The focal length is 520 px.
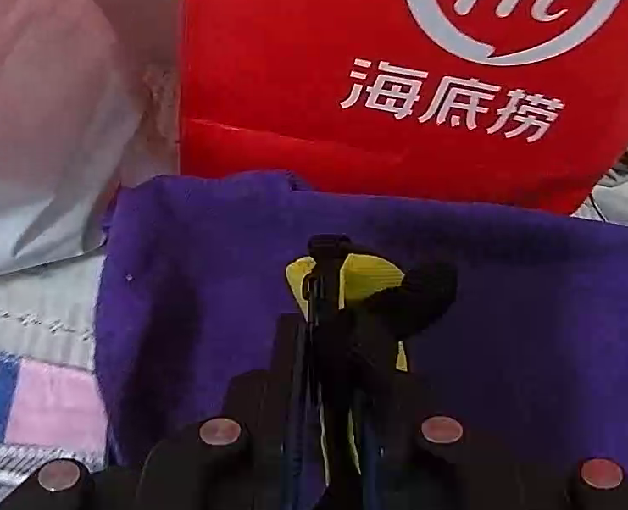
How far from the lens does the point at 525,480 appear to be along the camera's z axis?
69 mm

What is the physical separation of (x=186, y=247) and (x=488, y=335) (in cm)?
15.2

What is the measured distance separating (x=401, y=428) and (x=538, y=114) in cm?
17.6

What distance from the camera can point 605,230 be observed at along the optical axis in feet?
0.87

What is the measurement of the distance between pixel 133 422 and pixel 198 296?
0.231 feet

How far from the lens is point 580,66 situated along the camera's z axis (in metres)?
0.18

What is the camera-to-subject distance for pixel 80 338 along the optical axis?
208 millimetres

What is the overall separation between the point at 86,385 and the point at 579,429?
0.768 feet

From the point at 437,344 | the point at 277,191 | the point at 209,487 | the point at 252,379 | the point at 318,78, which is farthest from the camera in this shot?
the point at 437,344

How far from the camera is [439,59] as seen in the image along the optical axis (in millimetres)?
183

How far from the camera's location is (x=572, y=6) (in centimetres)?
15.8

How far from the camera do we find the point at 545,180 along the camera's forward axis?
246 mm

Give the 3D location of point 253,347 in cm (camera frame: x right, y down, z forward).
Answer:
(-2.6, 4.0, 22.0)

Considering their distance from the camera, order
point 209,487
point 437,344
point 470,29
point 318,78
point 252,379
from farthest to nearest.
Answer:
point 437,344 → point 318,78 → point 470,29 → point 252,379 → point 209,487

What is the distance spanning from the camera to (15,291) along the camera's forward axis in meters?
0.21

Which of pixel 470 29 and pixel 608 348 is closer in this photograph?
pixel 470 29

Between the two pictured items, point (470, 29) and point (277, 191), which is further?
point (277, 191)

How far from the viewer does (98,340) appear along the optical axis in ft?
0.57

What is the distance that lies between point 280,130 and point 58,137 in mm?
94

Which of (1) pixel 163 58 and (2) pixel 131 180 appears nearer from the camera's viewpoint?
(2) pixel 131 180

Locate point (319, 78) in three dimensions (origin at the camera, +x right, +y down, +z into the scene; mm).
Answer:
(2, -68, 193)

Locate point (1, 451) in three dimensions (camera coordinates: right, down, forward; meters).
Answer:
(-0.125, 0.083, 0.173)

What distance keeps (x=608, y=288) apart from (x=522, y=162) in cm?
11.0
